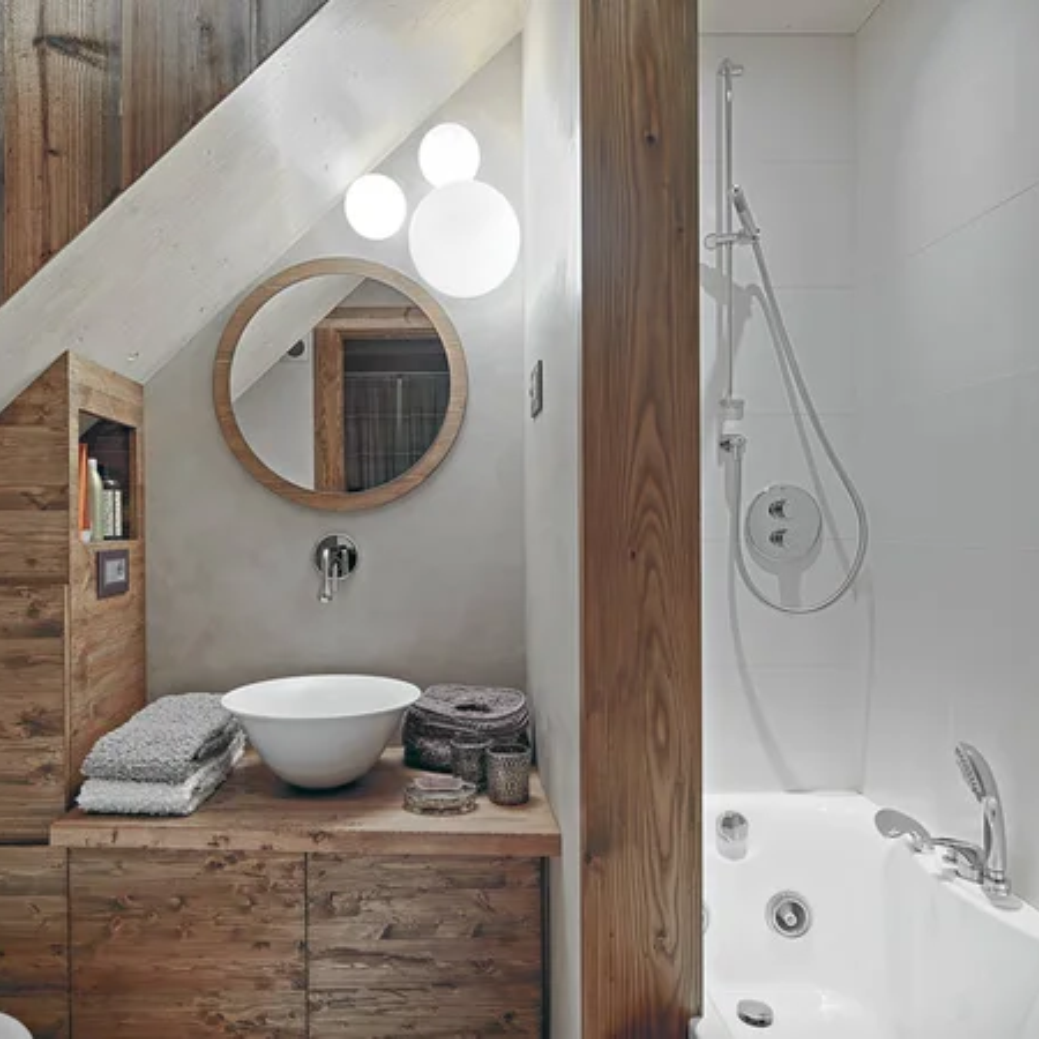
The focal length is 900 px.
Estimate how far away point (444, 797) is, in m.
1.817
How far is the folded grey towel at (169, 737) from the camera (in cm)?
185.4
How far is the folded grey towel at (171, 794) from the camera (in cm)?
177.2
